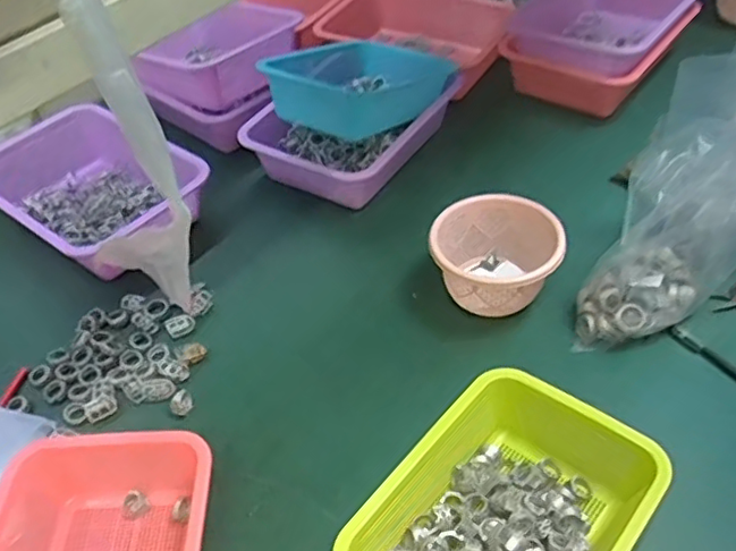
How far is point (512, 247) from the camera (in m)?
0.741
